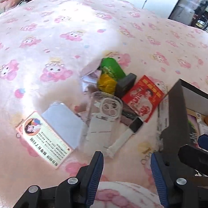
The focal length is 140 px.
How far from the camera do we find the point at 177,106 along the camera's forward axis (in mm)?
267

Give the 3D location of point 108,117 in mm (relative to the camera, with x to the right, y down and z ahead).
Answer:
(11, 31, 306)

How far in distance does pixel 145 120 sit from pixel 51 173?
0.810 ft

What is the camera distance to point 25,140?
0.23 meters

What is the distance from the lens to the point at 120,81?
327 mm

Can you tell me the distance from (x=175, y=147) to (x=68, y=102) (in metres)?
0.24

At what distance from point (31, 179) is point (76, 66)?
0.31 meters

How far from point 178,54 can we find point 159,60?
215 mm

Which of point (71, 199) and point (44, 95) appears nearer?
point (71, 199)

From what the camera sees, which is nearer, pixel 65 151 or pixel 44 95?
pixel 65 151

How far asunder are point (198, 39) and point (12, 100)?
1.25 m

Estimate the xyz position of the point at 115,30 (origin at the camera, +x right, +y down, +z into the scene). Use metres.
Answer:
(0.037, -0.314, 0.524)

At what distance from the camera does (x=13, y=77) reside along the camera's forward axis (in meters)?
0.31

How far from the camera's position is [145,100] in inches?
13.91

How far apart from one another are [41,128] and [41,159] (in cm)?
6.2

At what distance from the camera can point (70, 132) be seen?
265 mm

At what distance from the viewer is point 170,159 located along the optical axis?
0.22 m

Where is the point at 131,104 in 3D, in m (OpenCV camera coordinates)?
(0.067, 0.001, 0.335)

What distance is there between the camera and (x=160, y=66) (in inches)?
19.08

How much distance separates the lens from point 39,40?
17.05 inches

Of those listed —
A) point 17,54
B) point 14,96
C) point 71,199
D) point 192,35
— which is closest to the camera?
point 71,199

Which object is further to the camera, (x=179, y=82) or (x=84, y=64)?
(x=84, y=64)

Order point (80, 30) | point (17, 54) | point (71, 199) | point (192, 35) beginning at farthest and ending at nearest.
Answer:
point (192, 35) → point (80, 30) → point (17, 54) → point (71, 199)
